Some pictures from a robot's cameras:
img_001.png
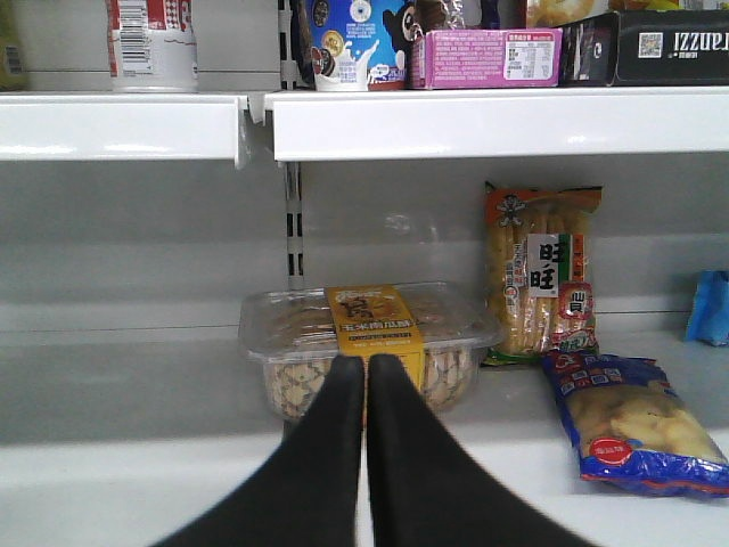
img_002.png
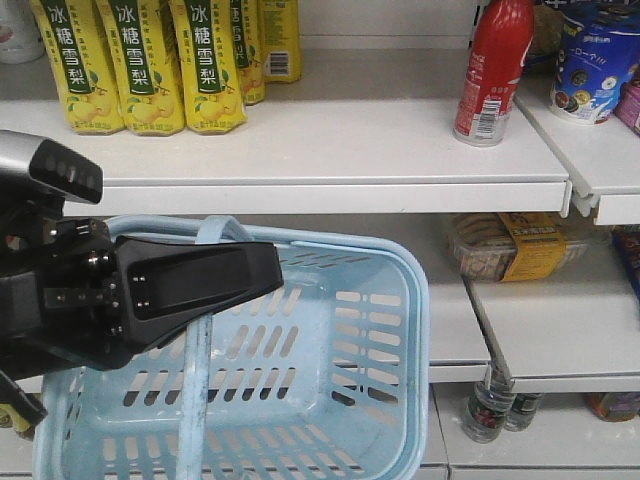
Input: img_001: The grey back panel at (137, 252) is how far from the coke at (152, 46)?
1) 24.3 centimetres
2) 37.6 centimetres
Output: 2) 37.6 centimetres
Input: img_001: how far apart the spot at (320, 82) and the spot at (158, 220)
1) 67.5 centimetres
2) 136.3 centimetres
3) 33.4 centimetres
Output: 3) 33.4 centimetres
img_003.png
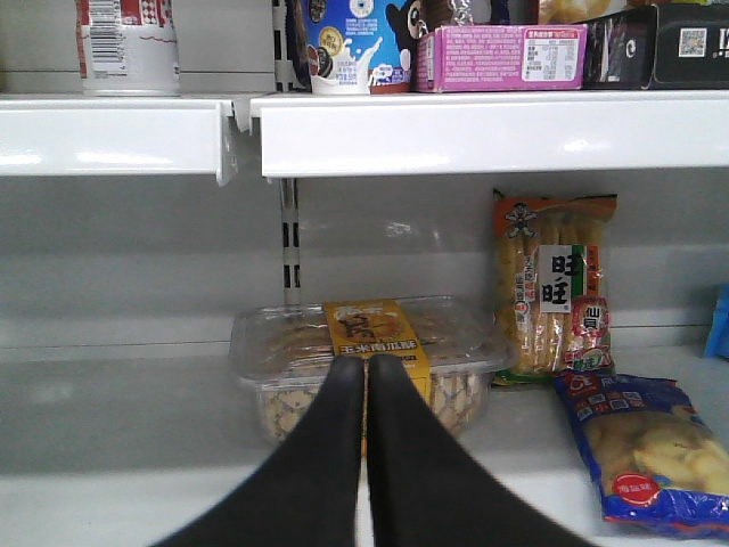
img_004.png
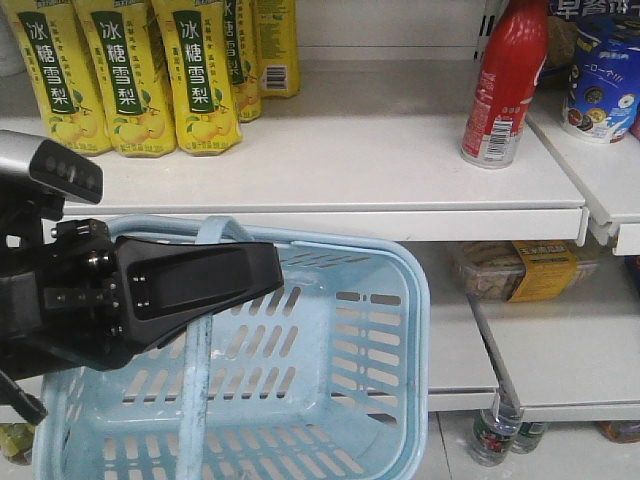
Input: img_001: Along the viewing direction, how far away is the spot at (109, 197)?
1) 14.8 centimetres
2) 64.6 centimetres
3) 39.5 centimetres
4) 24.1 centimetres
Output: 2) 64.6 centimetres
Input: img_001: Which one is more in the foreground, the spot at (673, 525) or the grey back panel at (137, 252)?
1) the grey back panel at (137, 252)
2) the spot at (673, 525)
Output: 2) the spot at (673, 525)
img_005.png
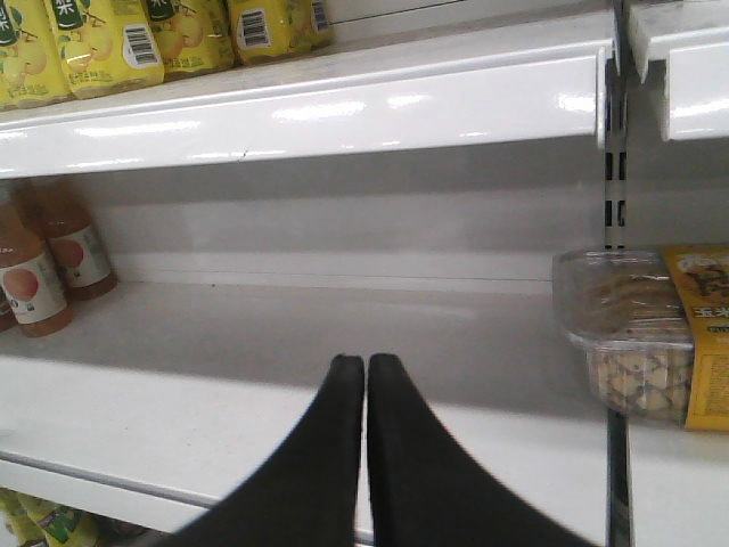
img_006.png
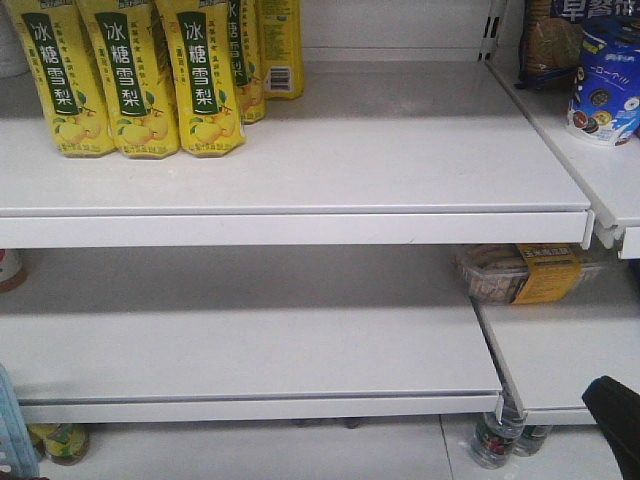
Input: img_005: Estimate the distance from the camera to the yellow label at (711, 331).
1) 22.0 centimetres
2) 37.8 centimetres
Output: 2) 37.8 centimetres
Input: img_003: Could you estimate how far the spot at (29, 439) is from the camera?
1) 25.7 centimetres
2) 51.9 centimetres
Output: 2) 51.9 centimetres
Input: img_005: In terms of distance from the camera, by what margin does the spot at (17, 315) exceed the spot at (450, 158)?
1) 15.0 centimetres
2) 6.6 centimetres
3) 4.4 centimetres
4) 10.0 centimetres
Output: 1) 15.0 centimetres
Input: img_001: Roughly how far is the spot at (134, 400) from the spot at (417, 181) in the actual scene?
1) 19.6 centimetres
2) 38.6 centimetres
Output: 2) 38.6 centimetres
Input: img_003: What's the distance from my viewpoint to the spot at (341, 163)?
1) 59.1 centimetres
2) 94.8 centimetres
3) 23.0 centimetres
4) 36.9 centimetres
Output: 3) 23.0 centimetres
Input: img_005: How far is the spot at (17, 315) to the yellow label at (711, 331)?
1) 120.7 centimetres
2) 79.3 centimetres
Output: 2) 79.3 centimetres
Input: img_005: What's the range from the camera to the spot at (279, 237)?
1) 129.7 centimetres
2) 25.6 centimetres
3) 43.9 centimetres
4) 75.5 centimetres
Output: 4) 75.5 centimetres
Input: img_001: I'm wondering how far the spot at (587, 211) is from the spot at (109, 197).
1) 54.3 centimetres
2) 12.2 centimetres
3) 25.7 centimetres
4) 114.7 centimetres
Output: 1) 54.3 centimetres
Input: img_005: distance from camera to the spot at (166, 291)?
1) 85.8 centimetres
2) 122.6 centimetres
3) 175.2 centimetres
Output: 1) 85.8 centimetres
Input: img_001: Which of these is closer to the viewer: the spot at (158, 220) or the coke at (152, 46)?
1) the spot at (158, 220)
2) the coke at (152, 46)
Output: 2) the coke at (152, 46)
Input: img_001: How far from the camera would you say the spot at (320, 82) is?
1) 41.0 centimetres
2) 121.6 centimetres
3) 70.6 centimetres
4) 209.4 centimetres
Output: 1) 41.0 centimetres
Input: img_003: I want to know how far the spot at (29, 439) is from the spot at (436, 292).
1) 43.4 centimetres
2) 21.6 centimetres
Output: 1) 43.4 centimetres
